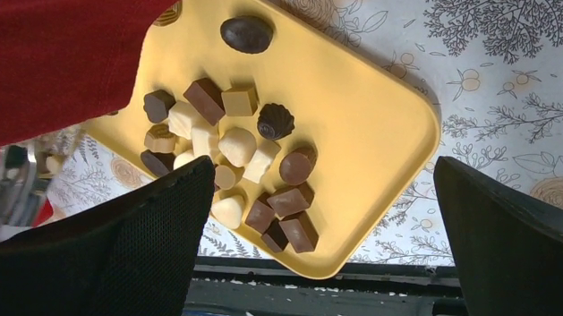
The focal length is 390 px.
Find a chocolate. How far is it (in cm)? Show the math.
Location: (275, 117)
Edges: (258, 122), (294, 122)
Apparent span = 294 - 258 = 36 px
Physical span ≈ 2.7 cm
Distance from the camera = focal length * physical span / apparent span = 390 * 2.7 / 36 = 29.2 cm
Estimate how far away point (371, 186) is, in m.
0.307
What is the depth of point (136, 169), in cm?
40.6
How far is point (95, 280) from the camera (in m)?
0.074
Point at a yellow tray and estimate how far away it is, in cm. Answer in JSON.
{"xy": [364, 117], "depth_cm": 28.3}
